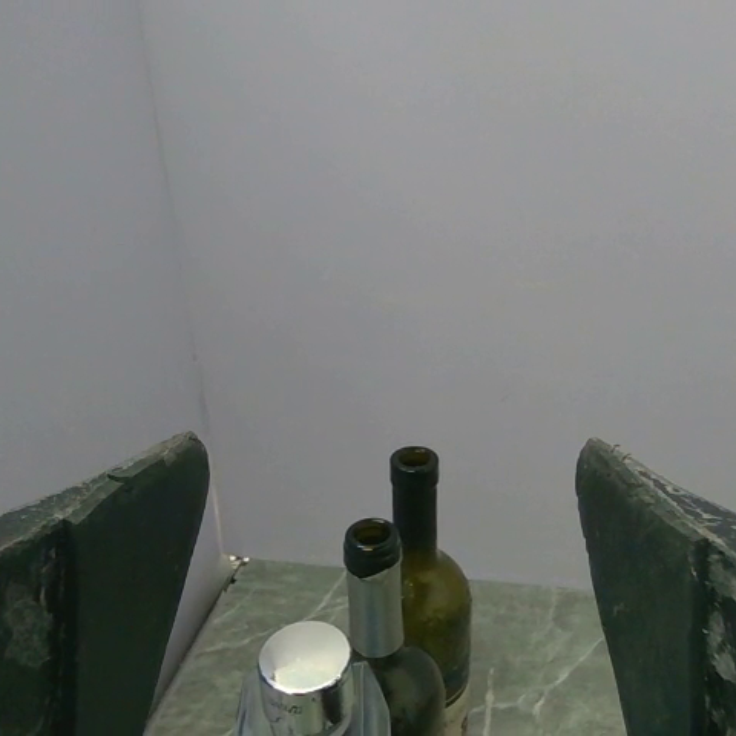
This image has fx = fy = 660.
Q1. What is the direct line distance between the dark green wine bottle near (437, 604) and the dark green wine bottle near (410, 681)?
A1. about 6.4 centimetres

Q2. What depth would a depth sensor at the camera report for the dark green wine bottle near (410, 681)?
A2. about 35.8 centimetres

